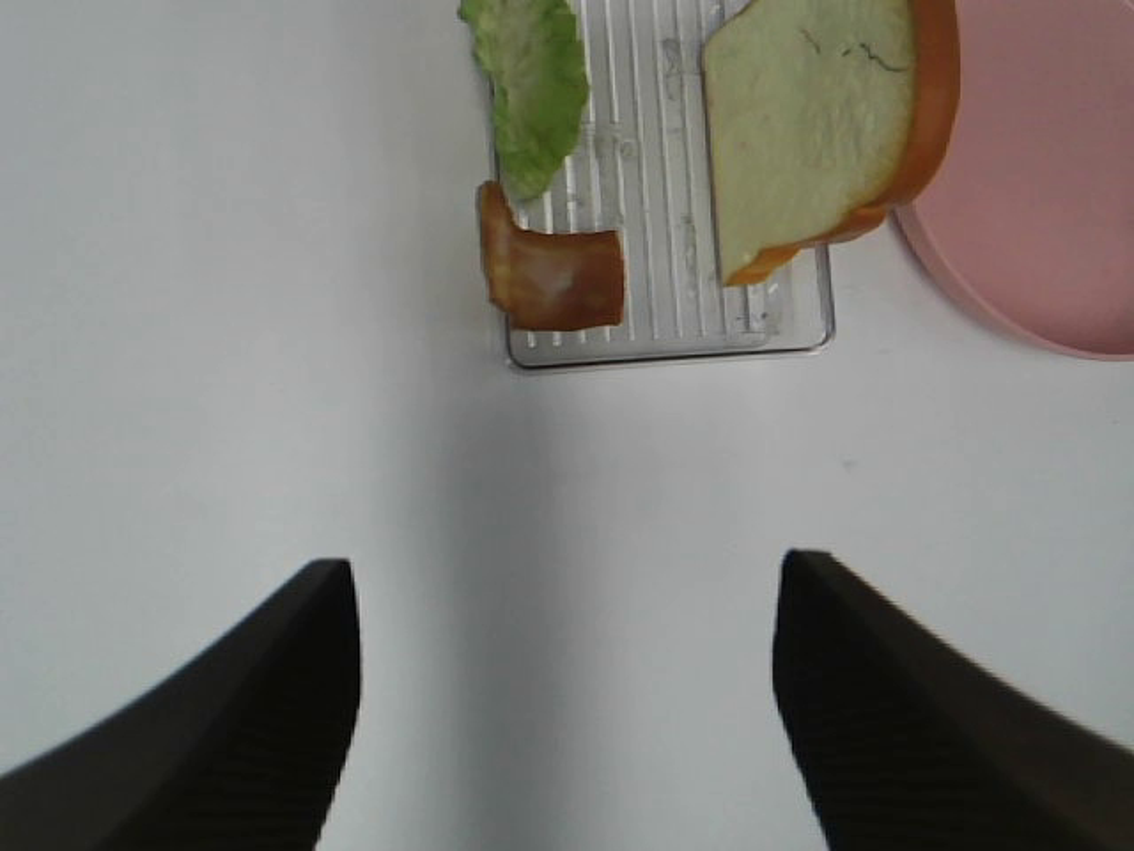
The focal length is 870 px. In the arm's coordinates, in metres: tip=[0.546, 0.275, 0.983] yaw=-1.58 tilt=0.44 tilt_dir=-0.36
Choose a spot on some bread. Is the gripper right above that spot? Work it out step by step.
Bread: at (833, 96)
Going straight down, the gripper lands at: (455, 491)
Offset right in the image ≈ 0.122 m
Offset up in the image ≈ 0.143 m
Image right, in the arm's axes = (cos(yaw), sin(yaw)) = (cos(-1.58), sin(-1.58)) = (-0.009, -1.000)
Image up, in the arm's axes = (-sin(yaw), cos(yaw)) = (1.000, -0.009)
Move = offset right × image right + offset up × image up = 0.122 × (-0.009, -1.000) + 0.143 × (1.000, -0.009) = (0.142, -0.123) m
Target = tip + move = (0.546, 0.275) + (0.142, -0.123) = (0.688, 0.152) m
Distance to move = √(0.142² + (-0.123)²) = 0.188 m
Lined up (within 0.02 m)? 0.188 ≥ 0.02, so no
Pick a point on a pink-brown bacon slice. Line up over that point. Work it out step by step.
Pink-brown bacon slice: at (557, 282)
Going straight down, the gripper lands at: (455, 491)
Offset right in the image ≈ 0.041 m
Offset up in the image ≈ 0.089 m
Image right, in the arm's axes = (cos(yaw), sin(yaw)) = (cos(-1.58), sin(-1.58)) = (-0.009, -1.000)
Image up, in the arm's axes = (-sin(yaw), cos(yaw)) = (1.000, -0.009)
Move = offset right × image right + offset up × image up = 0.041 × (-0.009, -1.000) + 0.089 × (1.000, -0.009) = (0.089, -0.042) m
Target = tip + move = (0.546, 0.275) + (0.089, -0.042) = (0.635, 0.233) m
Distance to move = √(0.089² + (-0.042)²) = 0.098 m
Lined up before the move (within 0.02 m)? 0.098 ≥ 0.02, so no
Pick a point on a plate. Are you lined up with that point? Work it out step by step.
Plate: at (1021, 226)
Going straight down, the gripper lands at: (455, 491)
Offset right in the image ≈ 0.263 m
Offset up in the image ≈ 0.126 m
Image right, in the arm's axes = (cos(yaw), sin(yaw)) = (cos(-1.58), sin(-1.58)) = (-0.009, -1.000)
Image up, in the arm's axes = (-sin(yaw), cos(yaw)) = (1.000, -0.009)
Move = offset right × image right + offset up × image up = 0.263 × (-0.009, -1.000) + 0.126 × (1.000, -0.009) = (0.124, -0.264) m
Target = tip + move = (0.546, 0.275) + (0.124, -0.264) = (0.670, 0.011) m
Distance to move = √(0.124² + (-0.264)²) = 0.292 m
Lined up (within 0.02 m)? 0.292 ≥ 0.02, so no
